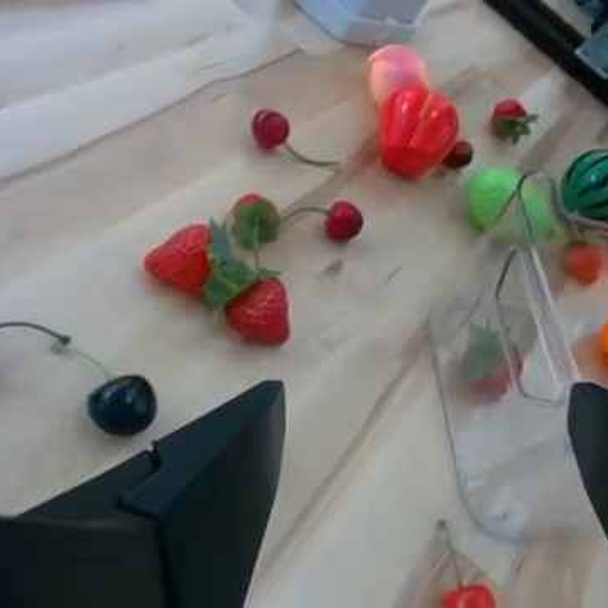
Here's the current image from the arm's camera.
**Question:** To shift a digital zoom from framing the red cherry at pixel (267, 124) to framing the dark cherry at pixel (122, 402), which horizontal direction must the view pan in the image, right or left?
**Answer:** Left

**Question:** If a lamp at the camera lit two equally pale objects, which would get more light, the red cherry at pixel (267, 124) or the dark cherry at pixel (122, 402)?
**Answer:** The dark cherry

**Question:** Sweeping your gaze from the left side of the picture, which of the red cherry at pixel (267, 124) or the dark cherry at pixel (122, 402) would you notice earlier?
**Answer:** The dark cherry

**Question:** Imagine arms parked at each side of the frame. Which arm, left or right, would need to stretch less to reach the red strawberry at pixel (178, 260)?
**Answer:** Left

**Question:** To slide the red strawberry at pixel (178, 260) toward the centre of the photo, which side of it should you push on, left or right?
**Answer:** Left

